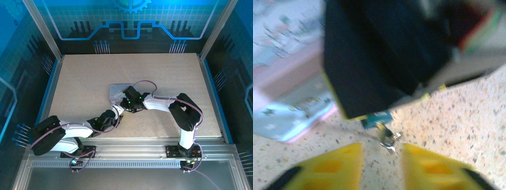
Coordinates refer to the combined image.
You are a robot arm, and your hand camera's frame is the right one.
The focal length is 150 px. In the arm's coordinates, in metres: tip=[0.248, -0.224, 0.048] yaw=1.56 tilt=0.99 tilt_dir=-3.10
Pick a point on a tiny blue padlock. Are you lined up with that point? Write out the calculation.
Tiny blue padlock: at (376, 117)
Going straight down, the gripper lands at: (385, 160)
Error right in the image ≈ -0.003 m
Error up in the image ≈ 0.022 m
Image right, in the arm's axes = (cos(yaw), sin(yaw)) = (cos(1.56), sin(1.56)) = (0.011, 1.000)
Image up, in the arm's axes = (-sin(yaw), cos(yaw)) = (-1.000, 0.011)
Move = error right * image right + error up * image up = -0.003 * (0.011, 1.000) + 0.022 * (-1.000, 0.011) = (-0.022, -0.003) m
New position = tip + move = (0.248, -0.224) + (-0.022, -0.003) = (0.226, -0.227) m
Distance to move = sqrt((-0.022)^2 + (-0.003)^2) = 0.022 m
Lined up (within 0.02 m)? 0.022 >= 0.02, so no
